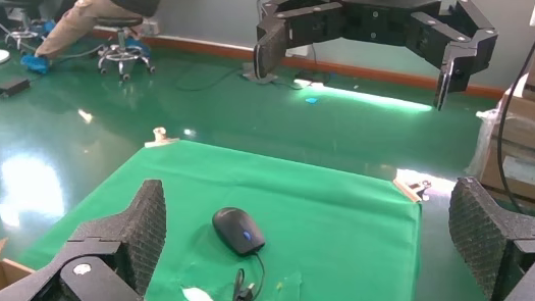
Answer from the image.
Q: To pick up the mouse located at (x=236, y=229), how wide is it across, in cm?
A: about 5.8cm
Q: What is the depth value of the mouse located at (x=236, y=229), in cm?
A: about 72.0cm
